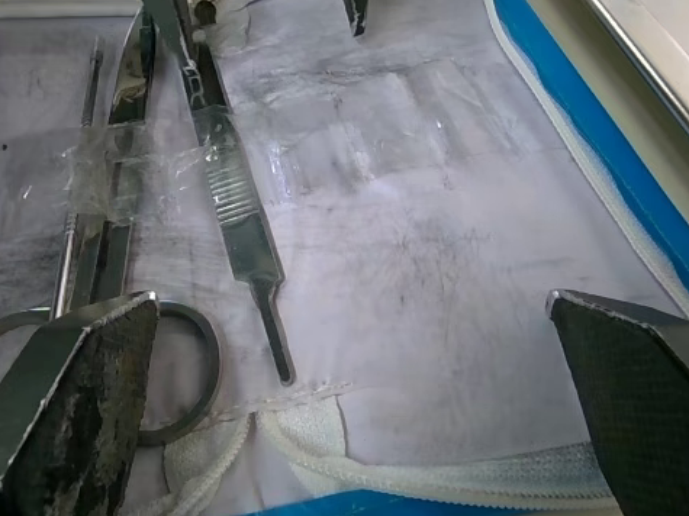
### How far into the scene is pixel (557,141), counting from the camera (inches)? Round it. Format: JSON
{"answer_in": 5}

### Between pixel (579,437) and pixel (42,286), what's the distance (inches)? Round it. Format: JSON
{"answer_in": 4}

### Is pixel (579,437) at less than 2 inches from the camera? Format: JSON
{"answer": false}

